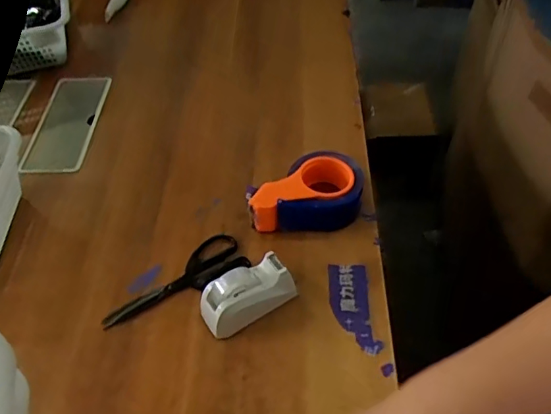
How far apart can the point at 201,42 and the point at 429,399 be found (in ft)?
2.942

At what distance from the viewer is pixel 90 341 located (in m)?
0.643

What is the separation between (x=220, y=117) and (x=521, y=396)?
0.636 m

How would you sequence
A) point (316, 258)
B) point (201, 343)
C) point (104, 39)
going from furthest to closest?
point (104, 39) > point (316, 258) > point (201, 343)

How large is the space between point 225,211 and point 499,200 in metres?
0.602

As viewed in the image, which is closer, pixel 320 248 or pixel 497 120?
pixel 320 248

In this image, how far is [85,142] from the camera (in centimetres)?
88.9

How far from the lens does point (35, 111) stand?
940mm

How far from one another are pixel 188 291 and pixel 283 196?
6.99 inches

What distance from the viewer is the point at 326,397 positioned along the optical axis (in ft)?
1.876

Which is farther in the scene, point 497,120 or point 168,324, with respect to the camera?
point 497,120

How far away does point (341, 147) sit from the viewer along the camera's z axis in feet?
2.761

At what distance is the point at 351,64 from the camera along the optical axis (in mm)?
932

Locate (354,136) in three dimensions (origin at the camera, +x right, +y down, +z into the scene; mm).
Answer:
(132, -117, 855)

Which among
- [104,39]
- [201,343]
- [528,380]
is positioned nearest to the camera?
[528,380]

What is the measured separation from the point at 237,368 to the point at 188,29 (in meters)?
0.767

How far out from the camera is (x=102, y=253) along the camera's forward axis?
0.733 metres

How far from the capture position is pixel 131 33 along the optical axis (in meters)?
1.117

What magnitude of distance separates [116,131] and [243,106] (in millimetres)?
231

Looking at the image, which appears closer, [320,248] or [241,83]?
[320,248]

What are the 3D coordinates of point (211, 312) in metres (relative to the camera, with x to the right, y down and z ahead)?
(-0.077, 0.126, 0.614)

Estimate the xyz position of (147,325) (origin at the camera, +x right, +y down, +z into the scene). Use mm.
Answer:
(-161, 149, 644)

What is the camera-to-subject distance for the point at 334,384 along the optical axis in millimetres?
577
